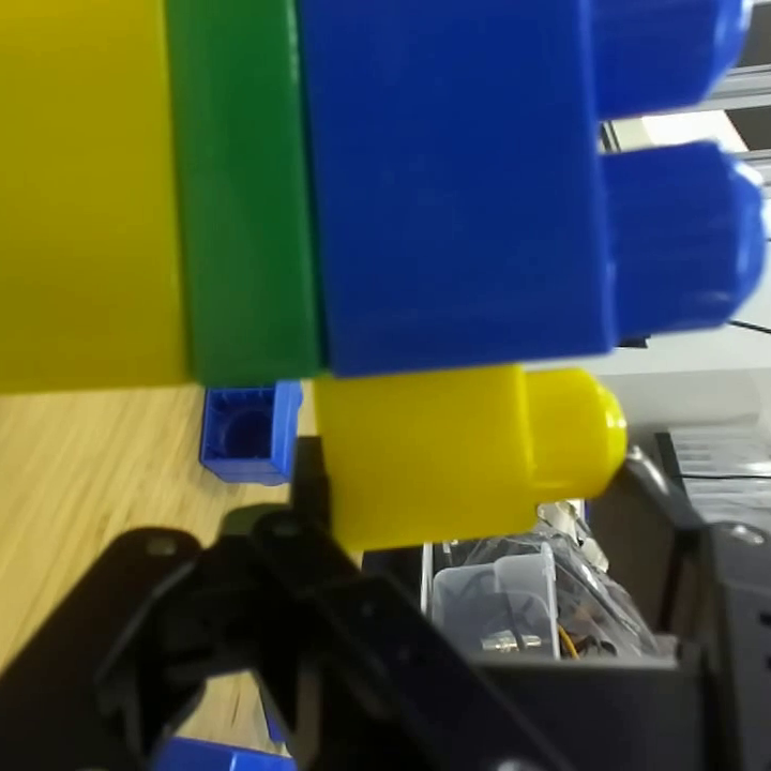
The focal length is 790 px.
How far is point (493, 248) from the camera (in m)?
0.11
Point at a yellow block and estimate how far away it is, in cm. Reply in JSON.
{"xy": [422, 459], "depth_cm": 14.2}
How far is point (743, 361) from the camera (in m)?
1.81
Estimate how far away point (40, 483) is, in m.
0.22
